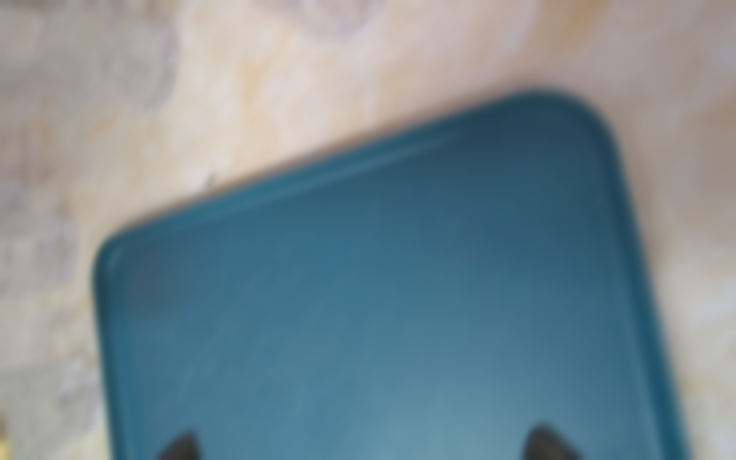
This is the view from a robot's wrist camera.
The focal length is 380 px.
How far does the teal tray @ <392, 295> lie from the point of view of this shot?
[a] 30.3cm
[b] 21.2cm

b

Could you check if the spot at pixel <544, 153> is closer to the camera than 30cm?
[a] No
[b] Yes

b

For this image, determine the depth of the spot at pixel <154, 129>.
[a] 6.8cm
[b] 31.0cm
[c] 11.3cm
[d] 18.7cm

b

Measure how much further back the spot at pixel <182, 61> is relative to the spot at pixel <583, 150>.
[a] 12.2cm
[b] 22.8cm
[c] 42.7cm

a

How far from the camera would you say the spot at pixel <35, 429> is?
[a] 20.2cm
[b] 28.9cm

b

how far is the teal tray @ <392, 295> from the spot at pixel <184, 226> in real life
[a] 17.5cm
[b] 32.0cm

a

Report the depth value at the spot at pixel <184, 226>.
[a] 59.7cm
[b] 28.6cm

b

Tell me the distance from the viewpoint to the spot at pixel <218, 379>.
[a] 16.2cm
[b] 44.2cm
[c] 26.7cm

c

